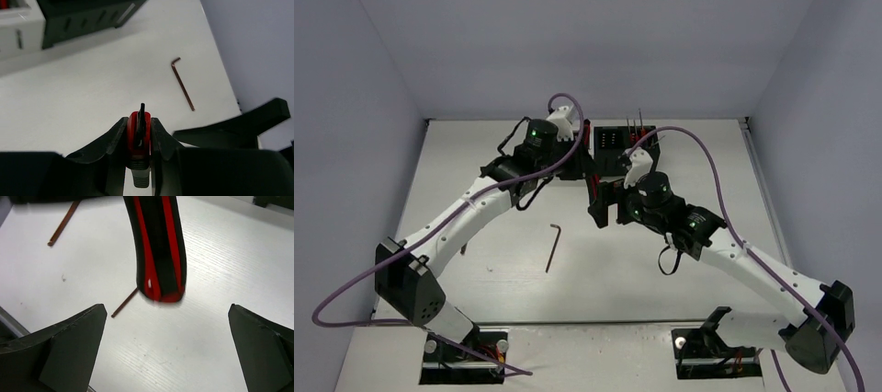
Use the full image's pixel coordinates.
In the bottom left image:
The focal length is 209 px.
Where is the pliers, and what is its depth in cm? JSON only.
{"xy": [157, 244], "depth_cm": 14.3}
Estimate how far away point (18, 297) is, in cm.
48.6
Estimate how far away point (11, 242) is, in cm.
53.3
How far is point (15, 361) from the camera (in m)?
0.064
